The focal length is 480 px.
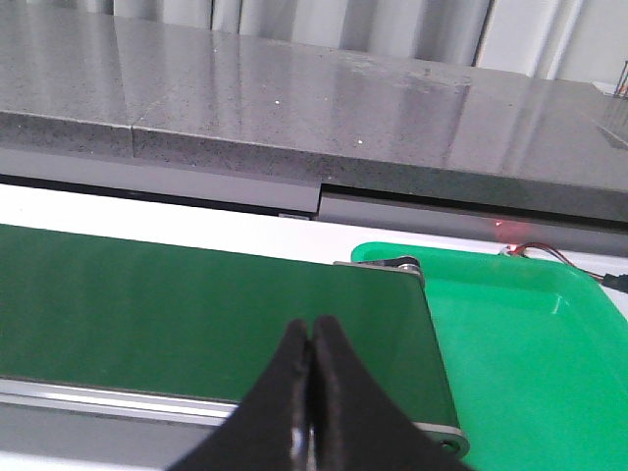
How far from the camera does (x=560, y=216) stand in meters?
0.614

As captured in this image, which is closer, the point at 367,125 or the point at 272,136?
the point at 272,136

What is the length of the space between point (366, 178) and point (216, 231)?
0.619 feet

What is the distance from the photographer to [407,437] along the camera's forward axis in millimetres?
67

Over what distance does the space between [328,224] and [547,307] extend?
0.263 metres

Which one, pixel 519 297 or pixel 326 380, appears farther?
pixel 519 297

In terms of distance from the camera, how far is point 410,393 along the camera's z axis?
1.003 feet

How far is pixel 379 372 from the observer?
31.8 centimetres

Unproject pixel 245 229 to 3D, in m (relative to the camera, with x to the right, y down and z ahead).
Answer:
(-0.078, 0.006, 0.579)

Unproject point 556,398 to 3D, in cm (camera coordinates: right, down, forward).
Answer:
(20.5, 14.6, 40.7)

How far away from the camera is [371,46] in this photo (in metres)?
1.087

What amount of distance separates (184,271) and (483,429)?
260mm

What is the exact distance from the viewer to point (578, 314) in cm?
50.4

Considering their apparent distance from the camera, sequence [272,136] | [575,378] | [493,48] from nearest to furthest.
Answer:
1. [575,378]
2. [272,136]
3. [493,48]

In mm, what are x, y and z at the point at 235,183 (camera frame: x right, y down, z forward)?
(-94, -50, 596)

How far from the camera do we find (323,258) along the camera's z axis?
54.7cm

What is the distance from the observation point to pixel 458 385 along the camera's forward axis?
408 millimetres

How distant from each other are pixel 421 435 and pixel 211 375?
0.251 metres

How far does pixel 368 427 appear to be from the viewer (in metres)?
0.070

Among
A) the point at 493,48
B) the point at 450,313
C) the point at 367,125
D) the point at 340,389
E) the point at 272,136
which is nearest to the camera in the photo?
the point at 340,389

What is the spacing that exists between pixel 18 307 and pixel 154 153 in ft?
0.914

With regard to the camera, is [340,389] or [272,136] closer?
[340,389]

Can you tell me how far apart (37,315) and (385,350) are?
234 millimetres
